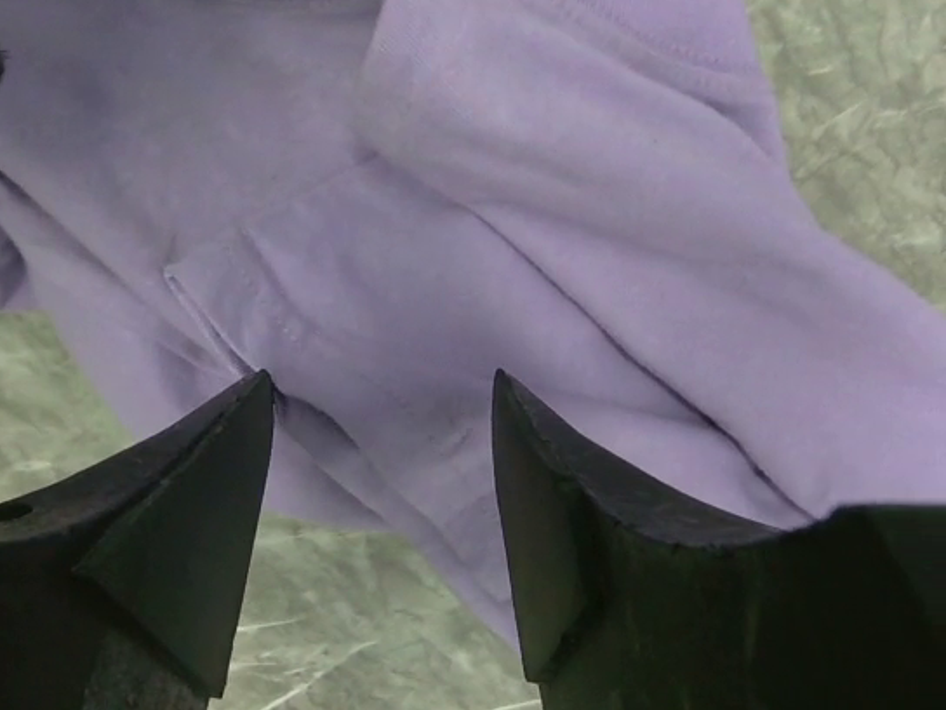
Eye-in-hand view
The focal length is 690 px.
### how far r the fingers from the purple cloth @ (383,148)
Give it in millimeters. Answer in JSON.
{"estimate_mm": 53}

